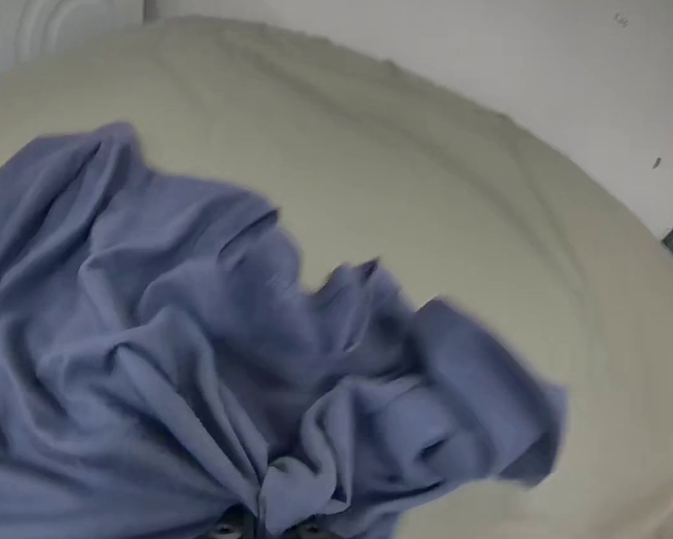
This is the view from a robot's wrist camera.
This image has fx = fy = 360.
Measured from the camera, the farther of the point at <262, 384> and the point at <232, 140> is the point at <232, 140>.
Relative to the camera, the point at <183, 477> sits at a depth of 0.11 meters.
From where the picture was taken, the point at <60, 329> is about 0.14 meters away.
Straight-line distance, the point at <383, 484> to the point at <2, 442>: 0.18 meters.
